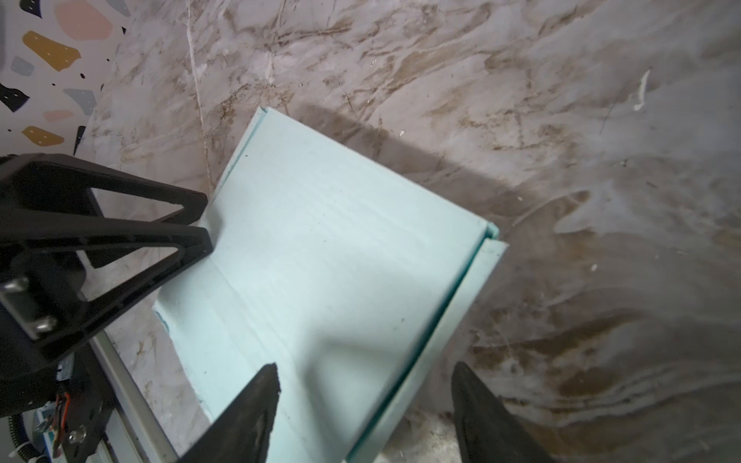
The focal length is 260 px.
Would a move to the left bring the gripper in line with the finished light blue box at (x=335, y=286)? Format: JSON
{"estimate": true}
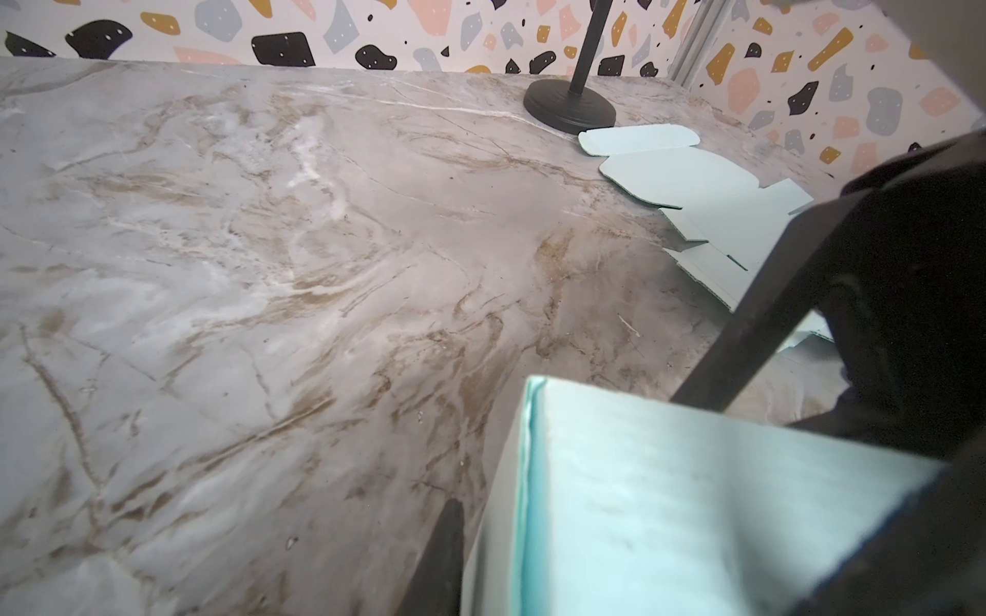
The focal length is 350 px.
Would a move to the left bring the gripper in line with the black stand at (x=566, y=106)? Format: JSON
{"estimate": false}
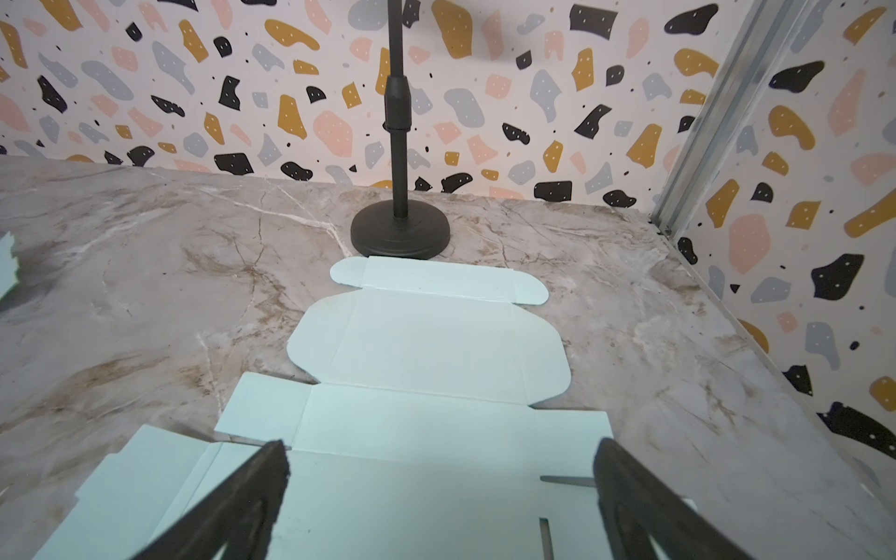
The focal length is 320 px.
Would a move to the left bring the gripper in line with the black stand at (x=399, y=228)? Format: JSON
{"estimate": true}
